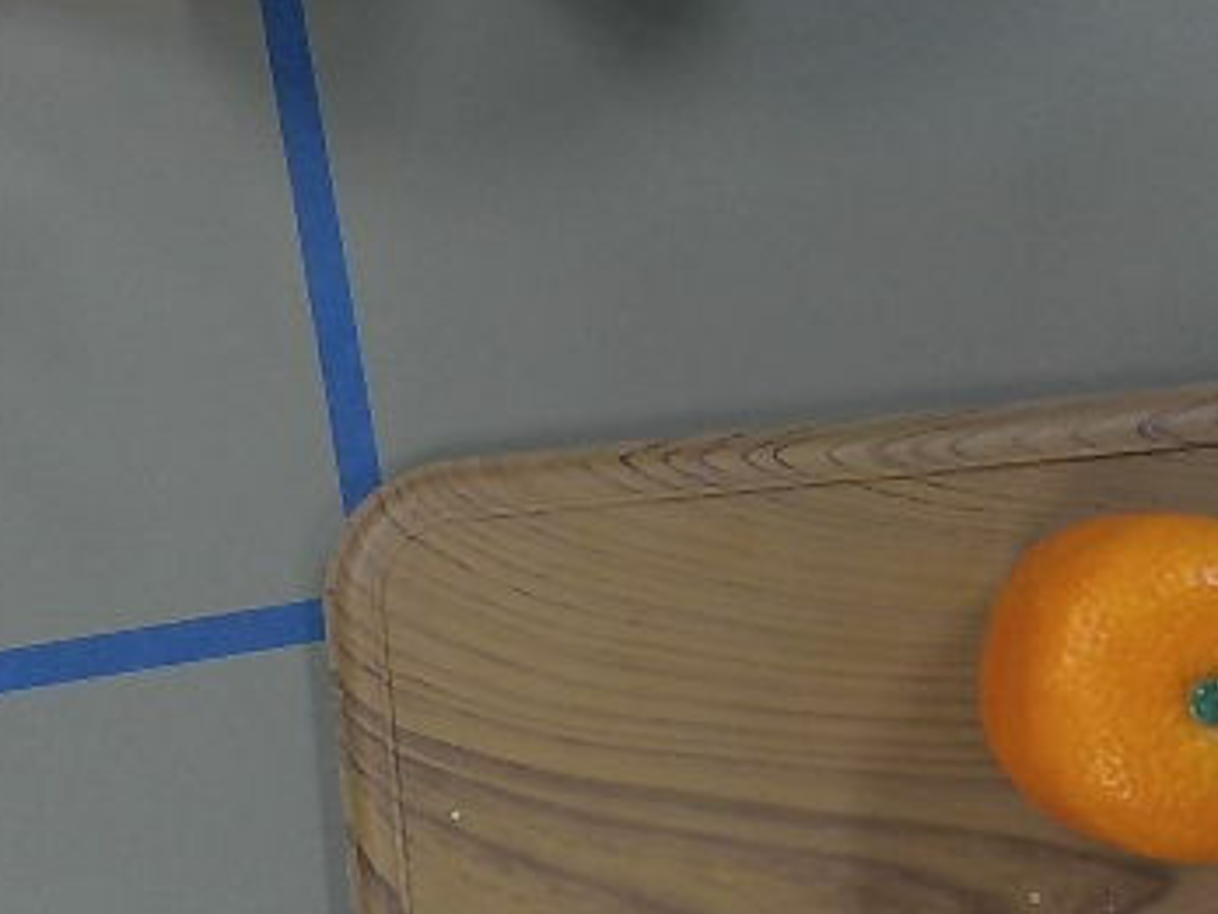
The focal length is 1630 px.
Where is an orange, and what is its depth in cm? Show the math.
Position in the image: (1170, 660)
Opposite edges: (1174, 516), (1174, 859)
Span in the image = 859 - 516 = 343 px
True span: about 6.8 cm
Distance from the camera = focal length * true span / span in the image = 1630 * 6.8 / 343 = 32.3 cm
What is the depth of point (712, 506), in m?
0.367
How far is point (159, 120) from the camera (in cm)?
39.4
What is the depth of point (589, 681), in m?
0.367
